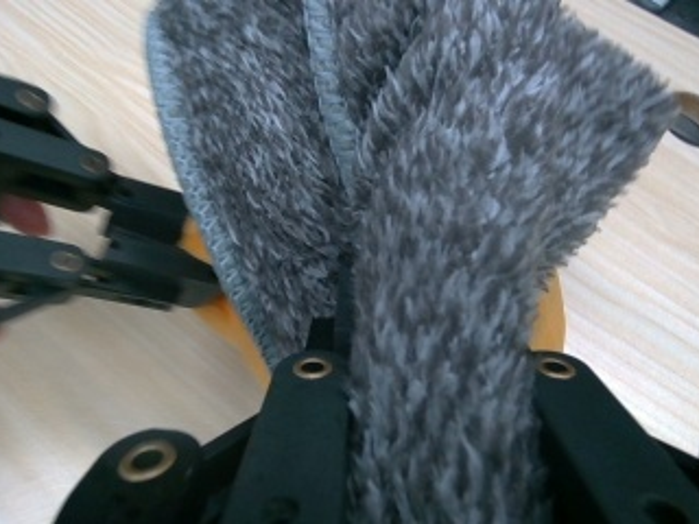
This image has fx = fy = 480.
Please give distance of the grey cloth at (451, 197) from the spot at (31, 461). ~20.7 centimeters
which is nearer, the spot at (195, 315) or the grey cloth at (451, 197) the grey cloth at (451, 197)
Q: distance between the spot at (195, 315) and the spot at (84, 278)? ~8.1 centimeters
Range to the spot at (84, 278)? ~14.6 centimeters
